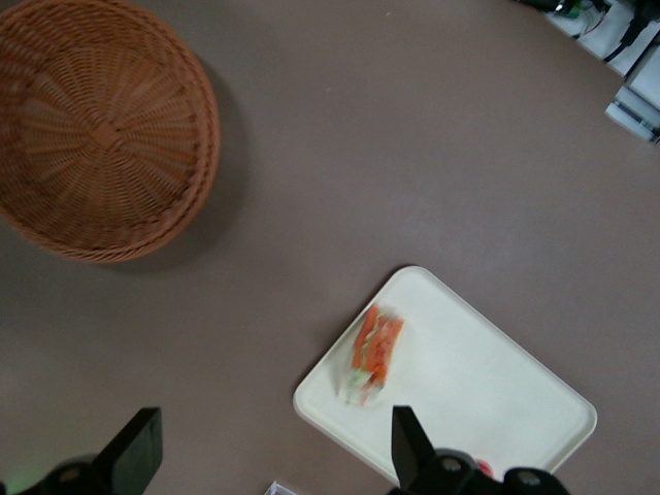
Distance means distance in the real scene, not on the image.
how far away is the spot at (625,243) from the spot at (83,359)
Reply in plain English.

Close to 74.3 cm.

Give me the difference in range between the spot at (264,426) and the spot at (129,242), the first being farther. Reply in plain English.

Just about 8.6 cm.

What's the spatial distance between the spot at (129,242) and the spot at (312,274)? Reply in plain English.

Around 22.7 cm, point to point.

How far off is the spot at (83,359) from whoever took this picture? Reply in plain English.

Roughly 54.2 cm from the viewpoint.

Straight-line distance, the spot at (408,127) to the spot at (264,426)? Reply in plain English.

Close to 44.8 cm.

distance camera the spot at (408,127)
Reply in plain English.

Estimated at 49.7 cm.

If I'm looking through this camera, how far away is the spot at (625,243)? Reply in plain English.

The depth is 52.3 cm.

distance from camera to the spot at (460,307)? Reply in plain English.

Approximately 53.3 cm.

